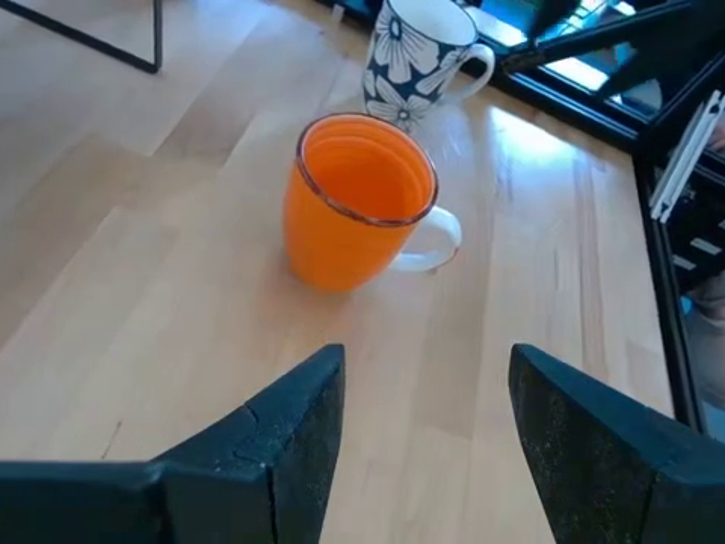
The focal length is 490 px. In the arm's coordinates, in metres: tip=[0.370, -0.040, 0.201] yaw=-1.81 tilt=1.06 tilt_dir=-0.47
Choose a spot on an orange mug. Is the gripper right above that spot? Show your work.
Orange mug: at (361, 195)
Spot straight below the gripper: (257, 533)
Gap right in the picture ≈ 0.027 m
Gap up in the picture ≈ 0.201 m
Picture right, in the arm's axes = (cos(yaw), sin(yaw)) = (cos(-1.81), sin(-1.81)) = (-0.237, -0.972)
Picture up, in the arm's axes = (-sin(yaw), cos(yaw)) = (0.972, -0.237)
Move = gap right × picture right + gap up × picture up = 0.027 × (-0.237, -0.972) + 0.201 × (0.972, -0.237) = (0.189, -0.074) m
Goal = tip + move = (0.370, -0.040) + (0.189, -0.074) = (0.559, -0.114) m
Distance to move = √(0.189² + (-0.074)²) = 0.203 m
Lined up (within 0.02 m)? 0.203 ≥ 0.02, so no
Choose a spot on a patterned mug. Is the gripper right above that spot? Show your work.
Patterned mug: at (425, 32)
Spot straight below the gripper: (257, 533)
Gap right in the picture ≈ 0.058 m
Gap up in the picture ≈ 0.353 m
Picture right, in the arm's axes = (cos(yaw), sin(yaw)) = (cos(-1.81), sin(-1.81)) = (-0.237, -0.972)
Picture up, in the arm's axes = (-sin(yaw), cos(yaw)) = (0.972, -0.237)
Move = gap right × picture right + gap up × picture up = 0.058 × (-0.237, -0.972) + 0.353 × (0.972, -0.237) = (0.329, -0.140) m
Goal = tip + move = (0.370, -0.040) + (0.329, -0.140) = (0.699, -0.180) m
Distance to move = √(0.329² + (-0.140)²) = 0.358 m
Lined up (within 0.02 m)? 0.358 ≥ 0.02, so no
